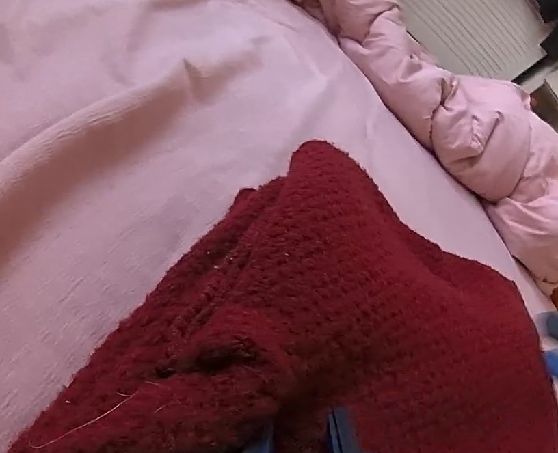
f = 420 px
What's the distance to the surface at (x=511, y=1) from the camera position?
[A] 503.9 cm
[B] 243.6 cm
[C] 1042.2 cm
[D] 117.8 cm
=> D
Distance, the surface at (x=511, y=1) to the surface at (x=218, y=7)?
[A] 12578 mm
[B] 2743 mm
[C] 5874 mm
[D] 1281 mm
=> D
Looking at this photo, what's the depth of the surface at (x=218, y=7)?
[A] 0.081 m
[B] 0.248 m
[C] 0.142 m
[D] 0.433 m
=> D
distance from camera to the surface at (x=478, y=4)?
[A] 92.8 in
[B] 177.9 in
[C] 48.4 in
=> C
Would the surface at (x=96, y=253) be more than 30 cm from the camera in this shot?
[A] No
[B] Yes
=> A
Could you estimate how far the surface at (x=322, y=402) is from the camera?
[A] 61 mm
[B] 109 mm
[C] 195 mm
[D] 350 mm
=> B
